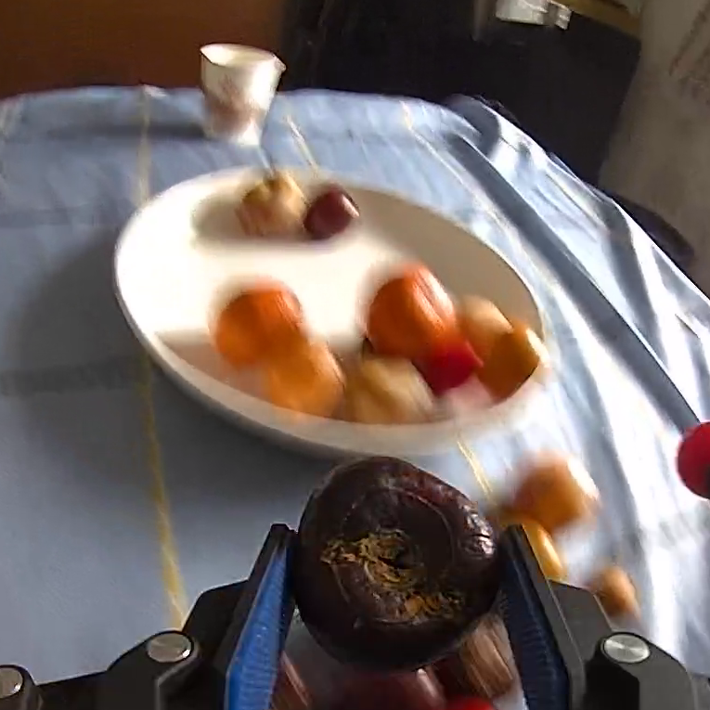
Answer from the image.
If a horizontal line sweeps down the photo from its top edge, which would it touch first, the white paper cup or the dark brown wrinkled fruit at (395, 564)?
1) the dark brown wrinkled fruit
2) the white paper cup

2

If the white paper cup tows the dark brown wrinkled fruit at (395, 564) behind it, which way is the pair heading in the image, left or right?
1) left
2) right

1

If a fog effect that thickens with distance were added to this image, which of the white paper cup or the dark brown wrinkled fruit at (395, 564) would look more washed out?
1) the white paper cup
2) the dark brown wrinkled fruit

1

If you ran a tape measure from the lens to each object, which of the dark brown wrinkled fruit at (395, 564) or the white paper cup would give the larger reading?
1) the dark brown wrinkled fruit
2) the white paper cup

2

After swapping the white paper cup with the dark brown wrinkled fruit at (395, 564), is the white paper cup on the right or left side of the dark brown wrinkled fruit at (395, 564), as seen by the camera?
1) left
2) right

2

